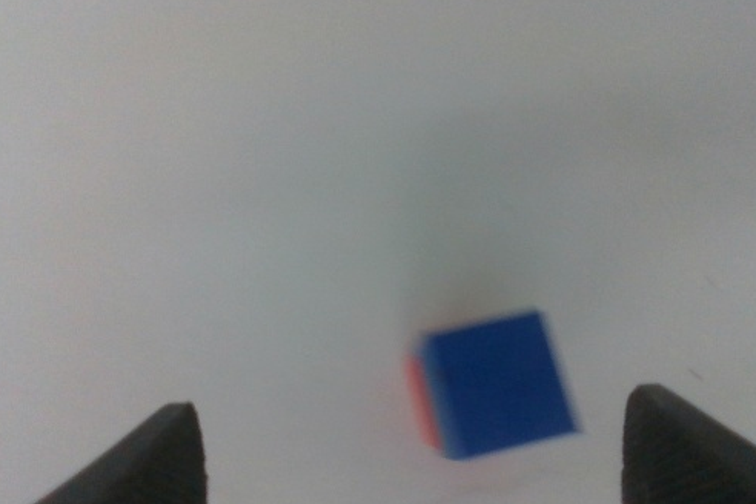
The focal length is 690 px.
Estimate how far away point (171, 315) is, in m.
0.403
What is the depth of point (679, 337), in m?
0.424
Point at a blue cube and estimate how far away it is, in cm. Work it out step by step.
Location: (495, 391)
Edges: (478, 325), (508, 446)
Apparent span = sqrt((508 - 478)**2 + (446 - 325)**2) = 125 px
Real span ~ 4.7 cm
Depth = focal length * real span / apparent span = 690 * 4.7 / 125 = 25.9 cm
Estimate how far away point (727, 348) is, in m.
0.424
